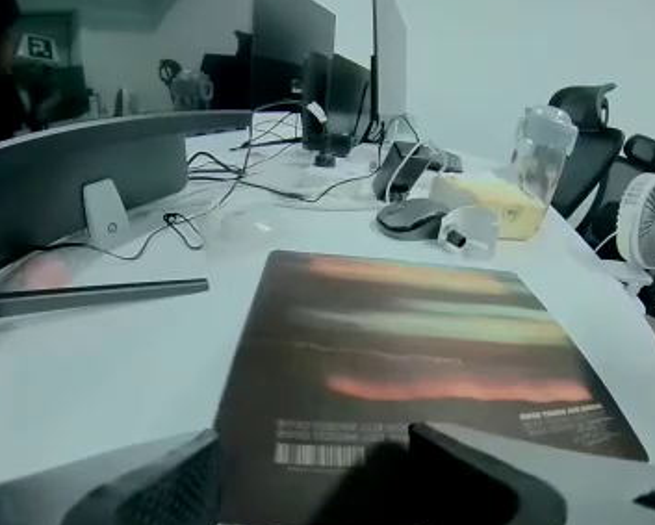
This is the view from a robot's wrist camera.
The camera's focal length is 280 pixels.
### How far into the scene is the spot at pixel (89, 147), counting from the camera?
5.5 in.

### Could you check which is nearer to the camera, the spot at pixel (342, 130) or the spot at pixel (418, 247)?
The spot at pixel (418, 247).

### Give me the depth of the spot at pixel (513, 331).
7.2 in.

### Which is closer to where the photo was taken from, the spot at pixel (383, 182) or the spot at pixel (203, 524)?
The spot at pixel (203, 524).

